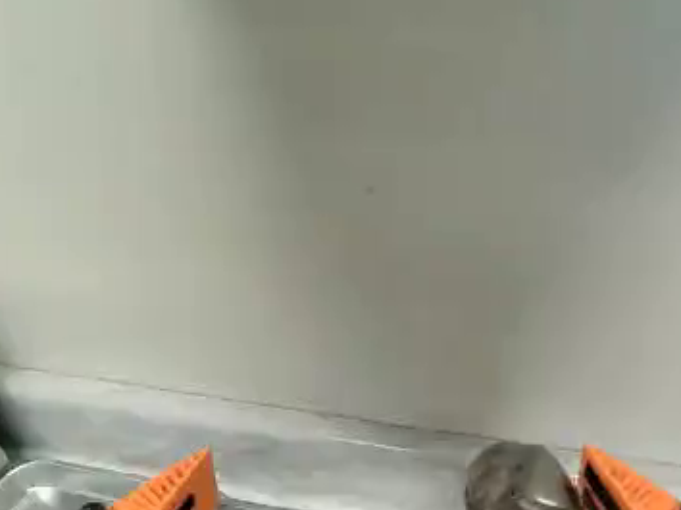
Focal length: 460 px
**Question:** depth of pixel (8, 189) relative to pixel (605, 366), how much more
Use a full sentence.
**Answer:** The camera's distance to pixel (8, 189) is greater than its distance to pixel (605, 366) by 9.6 centimeters.

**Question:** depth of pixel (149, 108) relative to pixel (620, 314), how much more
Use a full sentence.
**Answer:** The camera's distance to pixel (149, 108) is greater than its distance to pixel (620, 314) by 4.6 centimeters.

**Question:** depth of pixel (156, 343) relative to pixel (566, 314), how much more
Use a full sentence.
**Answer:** The camera's distance to pixel (156, 343) is greater than its distance to pixel (566, 314) by 13.5 centimeters.

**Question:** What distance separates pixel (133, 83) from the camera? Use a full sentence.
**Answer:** Pixel (133, 83) has a depth from the camera of 32.0 centimeters.

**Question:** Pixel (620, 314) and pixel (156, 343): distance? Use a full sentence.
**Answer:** distance from pixel (620, 314) to pixel (156, 343) is roughly 37.6 centimeters

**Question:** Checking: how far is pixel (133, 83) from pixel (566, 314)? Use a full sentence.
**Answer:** The distance separating pixel (133, 83) and pixel (566, 314) is roughly 30.5 centimeters.

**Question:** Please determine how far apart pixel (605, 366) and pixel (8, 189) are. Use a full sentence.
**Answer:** Pixel (8, 189) lies at a distance from pixel (605, 366) of about 45.9 centimeters.

